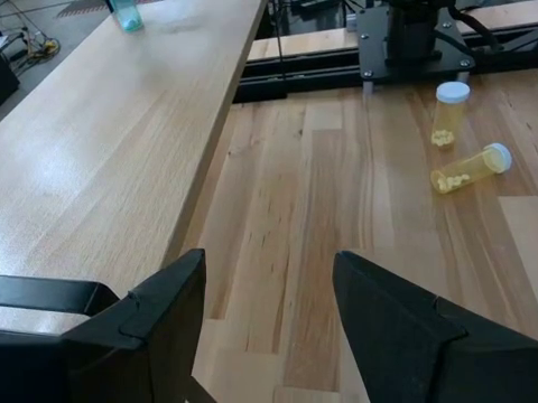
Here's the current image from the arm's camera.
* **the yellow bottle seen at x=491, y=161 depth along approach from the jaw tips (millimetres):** 213
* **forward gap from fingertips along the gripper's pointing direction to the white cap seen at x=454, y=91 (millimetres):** 244
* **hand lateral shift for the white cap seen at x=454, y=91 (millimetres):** right: 179
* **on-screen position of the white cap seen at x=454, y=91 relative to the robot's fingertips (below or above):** above
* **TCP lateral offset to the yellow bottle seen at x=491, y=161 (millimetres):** right: 206
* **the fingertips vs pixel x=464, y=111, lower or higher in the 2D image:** lower
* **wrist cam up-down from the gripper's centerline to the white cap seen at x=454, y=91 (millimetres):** up: 41
